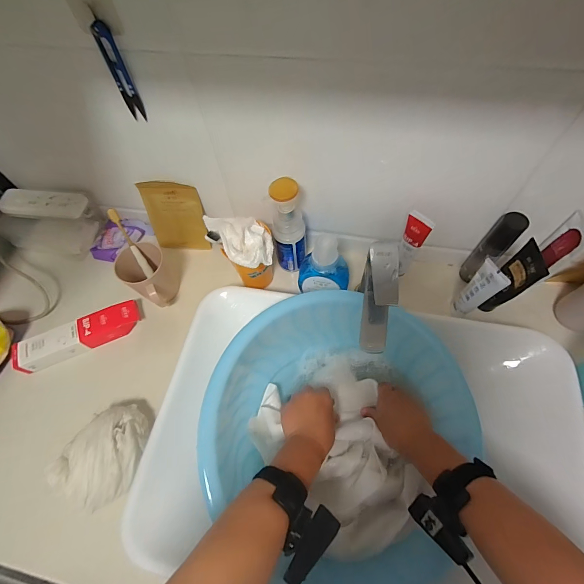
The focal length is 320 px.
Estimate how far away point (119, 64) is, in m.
0.400
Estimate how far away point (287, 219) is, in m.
0.522
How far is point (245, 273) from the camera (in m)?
0.511
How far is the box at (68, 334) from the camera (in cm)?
57.3
